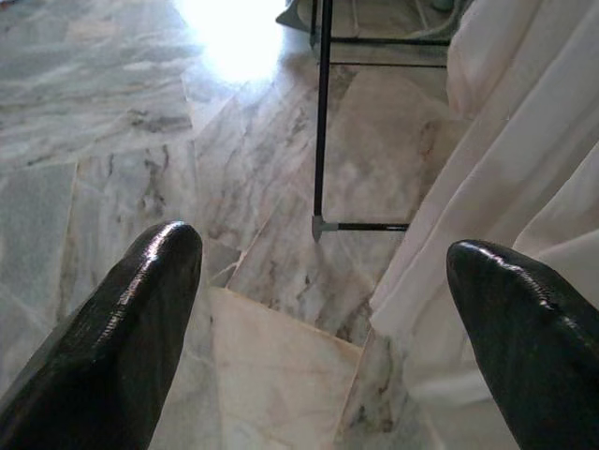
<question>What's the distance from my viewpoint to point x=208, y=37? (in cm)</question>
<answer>roughly 128 cm</answer>
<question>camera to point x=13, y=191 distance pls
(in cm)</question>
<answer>roughly 90 cm</answer>
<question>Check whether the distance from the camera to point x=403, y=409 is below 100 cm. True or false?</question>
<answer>true</answer>
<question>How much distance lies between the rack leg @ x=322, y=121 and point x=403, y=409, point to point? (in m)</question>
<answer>roughly 0.52 m</answer>
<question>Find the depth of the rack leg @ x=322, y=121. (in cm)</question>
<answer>roughly 68 cm</answer>
